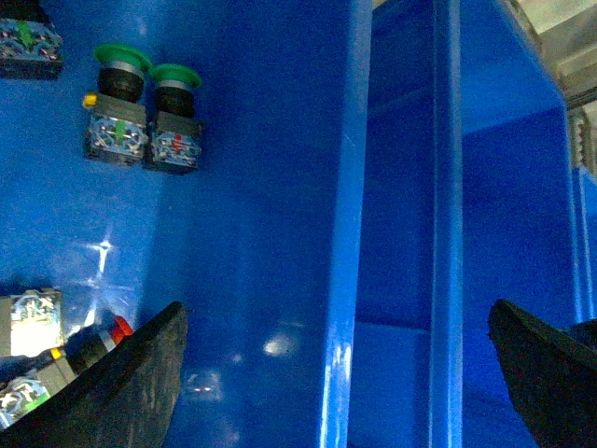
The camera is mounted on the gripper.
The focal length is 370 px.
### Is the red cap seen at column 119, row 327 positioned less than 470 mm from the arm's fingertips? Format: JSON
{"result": true}

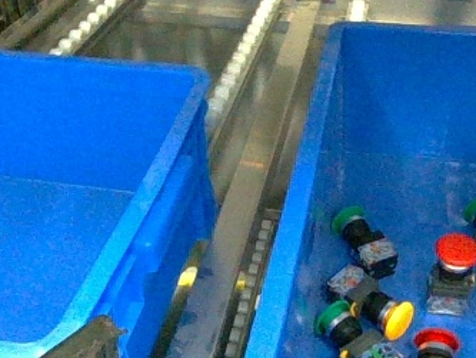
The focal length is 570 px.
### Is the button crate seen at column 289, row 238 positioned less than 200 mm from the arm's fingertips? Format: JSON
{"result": false}

